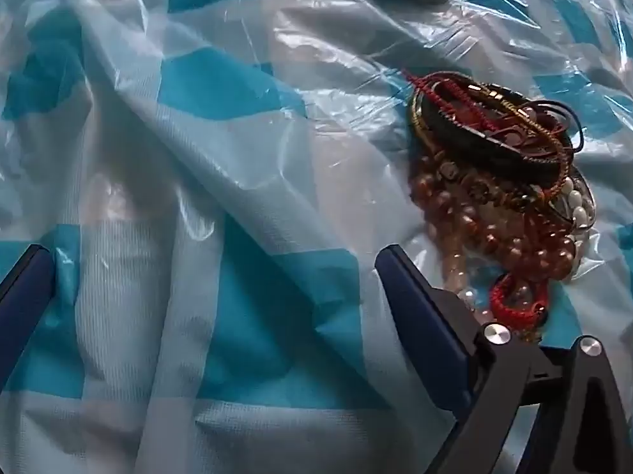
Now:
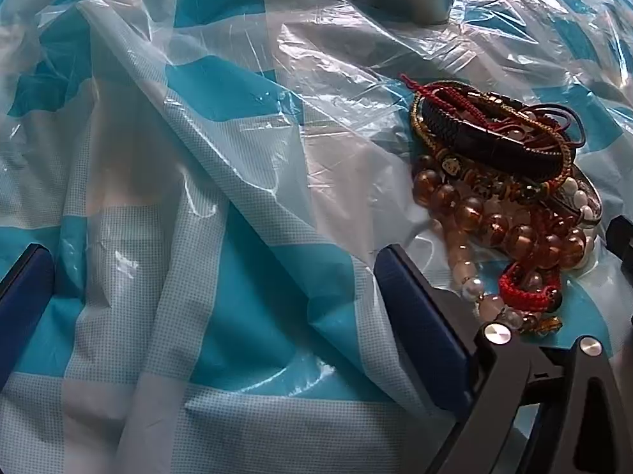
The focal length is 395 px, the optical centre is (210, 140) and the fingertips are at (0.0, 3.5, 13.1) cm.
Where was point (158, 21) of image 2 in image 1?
[150, 8]
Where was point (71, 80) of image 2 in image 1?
[64, 80]
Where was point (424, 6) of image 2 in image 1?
out of view
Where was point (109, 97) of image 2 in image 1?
[103, 102]
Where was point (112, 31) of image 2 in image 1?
[103, 33]
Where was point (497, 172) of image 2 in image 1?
[493, 177]
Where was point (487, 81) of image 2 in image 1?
[487, 70]
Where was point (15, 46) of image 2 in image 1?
[3, 36]
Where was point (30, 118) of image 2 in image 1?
[24, 123]
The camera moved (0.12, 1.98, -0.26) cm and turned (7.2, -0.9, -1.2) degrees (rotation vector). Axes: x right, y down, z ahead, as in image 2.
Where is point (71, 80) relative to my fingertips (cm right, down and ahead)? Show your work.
In image 1: (64, 80)
Lens distortion: small
With the camera's turn undone = (64, 80) rotated by (-7.2, 0.9, 1.2) degrees = (73, 127)
Disparity in y = 127 - 80 = 47 px
Pixels from centre = 127 - 140 = -13 px
Depth = (focal length · move down - pixels from centre · move ahead) / disparity = (395 · 1.98 - (-13) · (-0.26)) / 47 = (782.1 - 3.38) / 47 = 778.72 / 47 = 16.6 cm
Right of the camera ≈ -6.1 cm
Down from the camera ≈ -2.7 cm
From the fingertips = (right, down, depth) - fingertips = (-6.1, -2.7, 16.6) - (0.0, 3.5, 13.1) = (-6.1, -6.2, 3.5) cm
Would closing now pinch that exact spot? no
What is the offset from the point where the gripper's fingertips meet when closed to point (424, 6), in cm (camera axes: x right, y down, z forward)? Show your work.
In image 1: out of view, so can't triangulate
Estimated depth ≈ 22.7 cm
Right of the camera ≈ 14.4 cm
Down from the camera ≈ -9.0 cm
From the fingertips = (right, down, depth) - fingertips = (14.4, -9.0, 22.7) - (0.0, 3.5, 13.1) = (14.4, -12.5, 9.6) cm
Would closing now pinch that exact spot? no
